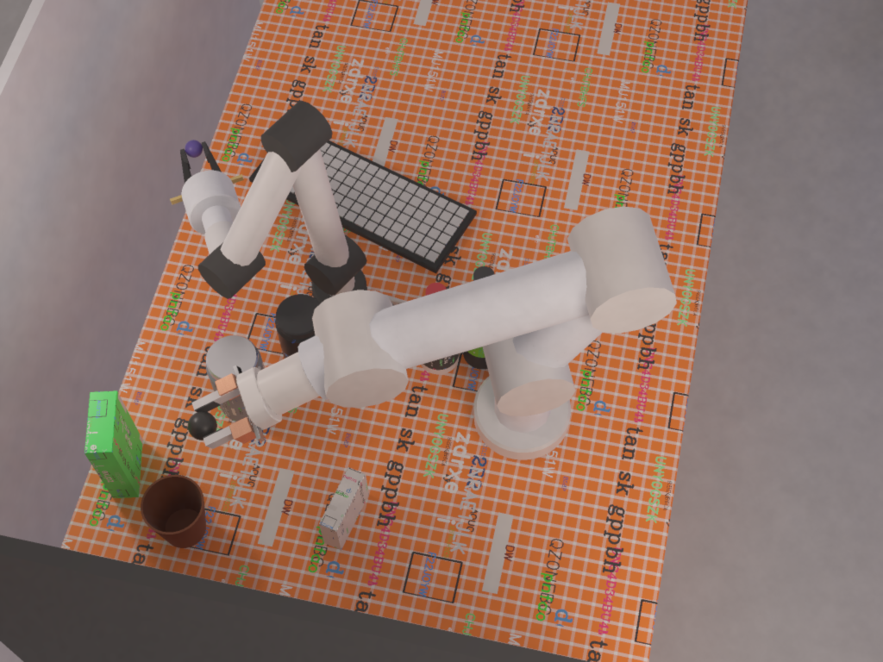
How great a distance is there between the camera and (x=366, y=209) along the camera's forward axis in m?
2.172

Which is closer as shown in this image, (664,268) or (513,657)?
(513,657)

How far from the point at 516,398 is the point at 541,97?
69.3 centimetres

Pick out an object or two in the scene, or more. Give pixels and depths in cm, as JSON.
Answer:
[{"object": "box", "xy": [344, 508], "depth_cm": 186.3}, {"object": "ball", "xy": [202, 425], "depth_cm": 180.8}]

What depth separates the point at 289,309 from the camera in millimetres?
1934

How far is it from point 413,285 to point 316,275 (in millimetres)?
177

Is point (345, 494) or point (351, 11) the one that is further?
point (351, 11)

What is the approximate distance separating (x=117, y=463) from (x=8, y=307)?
50.5cm

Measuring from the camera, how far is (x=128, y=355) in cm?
282.6

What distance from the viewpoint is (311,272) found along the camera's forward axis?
202.6 centimetres

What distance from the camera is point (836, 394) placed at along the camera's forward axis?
292.2 cm

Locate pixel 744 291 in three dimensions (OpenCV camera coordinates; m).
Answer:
(0.688, -0.089, 3.048)

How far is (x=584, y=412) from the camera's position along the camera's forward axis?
201.4 cm

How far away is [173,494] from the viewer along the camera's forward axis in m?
1.910

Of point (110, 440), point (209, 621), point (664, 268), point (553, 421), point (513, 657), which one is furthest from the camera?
point (553, 421)

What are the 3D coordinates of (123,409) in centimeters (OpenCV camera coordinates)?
(-44.7, 11.1, 189.1)

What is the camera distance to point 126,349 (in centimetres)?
280.3

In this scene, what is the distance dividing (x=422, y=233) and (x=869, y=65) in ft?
5.586
